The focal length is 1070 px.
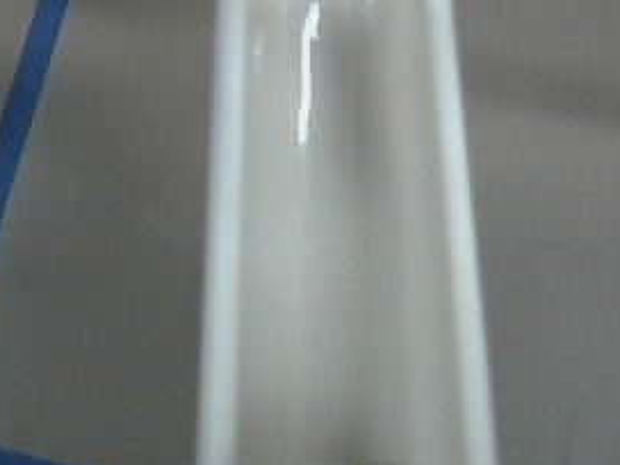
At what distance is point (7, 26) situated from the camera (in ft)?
1.087

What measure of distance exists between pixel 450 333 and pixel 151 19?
0.234m

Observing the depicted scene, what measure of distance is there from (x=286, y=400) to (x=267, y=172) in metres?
0.030

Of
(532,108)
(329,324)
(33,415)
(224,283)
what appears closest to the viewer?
(224,283)

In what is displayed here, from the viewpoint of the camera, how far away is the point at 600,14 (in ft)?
1.121

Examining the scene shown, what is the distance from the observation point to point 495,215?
329 millimetres

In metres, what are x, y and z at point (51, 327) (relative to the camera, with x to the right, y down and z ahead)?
(-0.077, 0.028, 0.317)

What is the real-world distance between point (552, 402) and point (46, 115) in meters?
0.176

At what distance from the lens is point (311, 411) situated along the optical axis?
5.37 inches

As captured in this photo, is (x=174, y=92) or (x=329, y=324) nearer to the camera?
(x=329, y=324)

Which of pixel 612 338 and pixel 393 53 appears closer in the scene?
pixel 393 53

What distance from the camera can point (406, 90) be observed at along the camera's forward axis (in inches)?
5.47

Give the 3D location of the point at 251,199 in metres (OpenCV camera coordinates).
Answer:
(-0.008, -0.004, 0.139)

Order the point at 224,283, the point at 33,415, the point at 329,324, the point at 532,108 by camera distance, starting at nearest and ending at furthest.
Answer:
the point at 224,283 → the point at 329,324 → the point at 33,415 → the point at 532,108

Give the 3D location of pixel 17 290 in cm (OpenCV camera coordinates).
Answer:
(-8.8, 1.8, 31.8)

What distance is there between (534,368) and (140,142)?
137mm

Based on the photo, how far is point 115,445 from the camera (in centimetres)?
31.2

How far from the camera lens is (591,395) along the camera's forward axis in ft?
1.057

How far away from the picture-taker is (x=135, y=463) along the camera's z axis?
312mm

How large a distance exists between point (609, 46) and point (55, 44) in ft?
0.574

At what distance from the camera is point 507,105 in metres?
0.335

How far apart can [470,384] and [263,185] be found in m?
0.039

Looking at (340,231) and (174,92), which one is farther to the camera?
(174,92)
